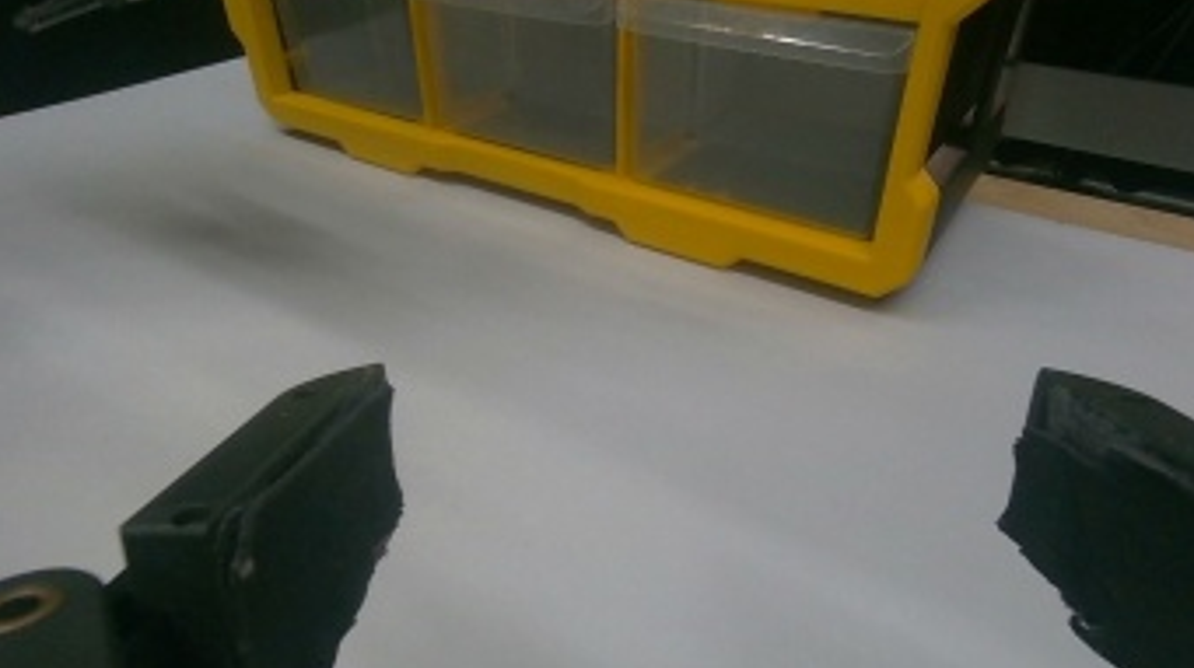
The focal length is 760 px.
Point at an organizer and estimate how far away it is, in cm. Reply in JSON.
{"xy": [733, 99], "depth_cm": 30.0}
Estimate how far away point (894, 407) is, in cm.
25.6
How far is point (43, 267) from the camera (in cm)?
33.1
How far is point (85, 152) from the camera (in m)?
0.442
